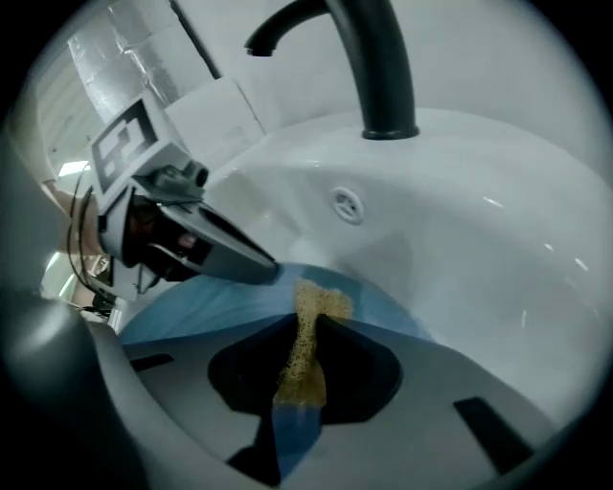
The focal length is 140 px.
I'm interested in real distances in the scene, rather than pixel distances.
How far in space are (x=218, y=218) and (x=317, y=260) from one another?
0.126 meters

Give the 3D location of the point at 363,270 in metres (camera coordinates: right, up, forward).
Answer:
(0.052, -0.024, 0.129)

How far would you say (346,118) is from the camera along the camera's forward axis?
0.142 metres

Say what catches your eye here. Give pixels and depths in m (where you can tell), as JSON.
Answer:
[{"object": "sponge", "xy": [306, 349], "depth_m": 0.098}, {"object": "plate", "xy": [211, 306]}]

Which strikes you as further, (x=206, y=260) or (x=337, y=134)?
(x=337, y=134)

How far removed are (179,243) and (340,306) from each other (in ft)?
0.438

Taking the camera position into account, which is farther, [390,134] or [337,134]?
[337,134]

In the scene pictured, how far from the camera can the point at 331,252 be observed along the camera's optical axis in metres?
0.161

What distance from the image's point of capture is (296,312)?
109 mm

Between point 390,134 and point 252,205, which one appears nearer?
point 390,134

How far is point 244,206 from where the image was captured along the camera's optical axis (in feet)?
0.884

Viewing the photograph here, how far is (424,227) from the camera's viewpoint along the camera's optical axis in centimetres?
6.3

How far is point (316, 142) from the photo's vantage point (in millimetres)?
134

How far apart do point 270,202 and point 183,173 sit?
0.502ft

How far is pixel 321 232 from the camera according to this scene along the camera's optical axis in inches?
6.22

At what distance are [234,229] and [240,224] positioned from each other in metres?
0.158

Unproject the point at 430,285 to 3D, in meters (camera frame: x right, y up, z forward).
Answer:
(0.079, -0.026, 0.075)

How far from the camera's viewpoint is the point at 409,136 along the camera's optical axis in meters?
0.074
